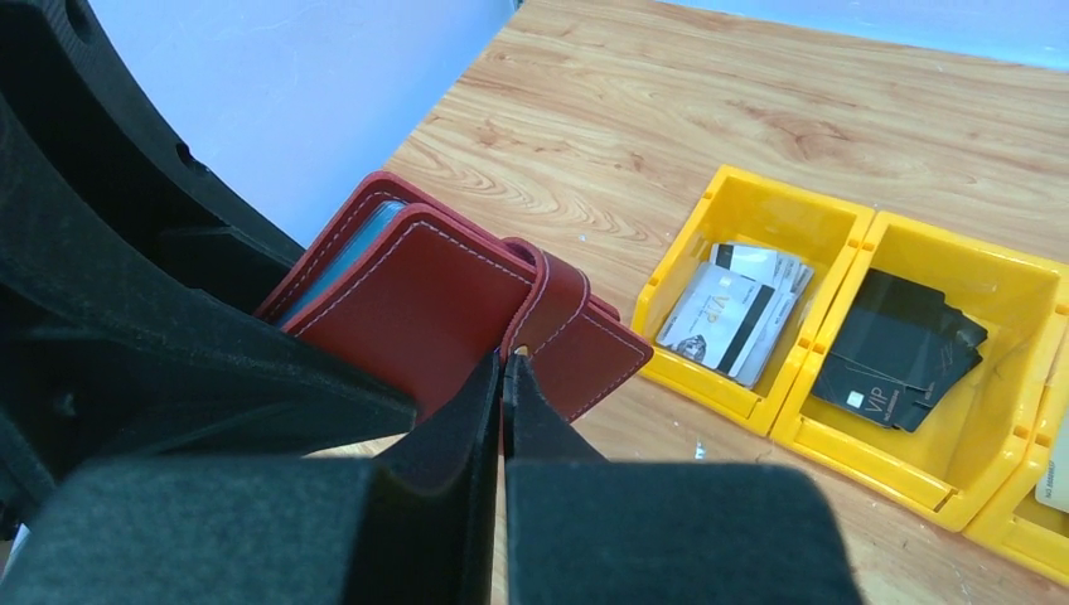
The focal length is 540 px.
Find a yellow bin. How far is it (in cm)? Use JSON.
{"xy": [941, 466], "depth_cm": 37.1}
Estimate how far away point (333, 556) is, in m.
0.03
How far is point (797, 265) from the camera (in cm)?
45.2
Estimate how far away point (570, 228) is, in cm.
55.2
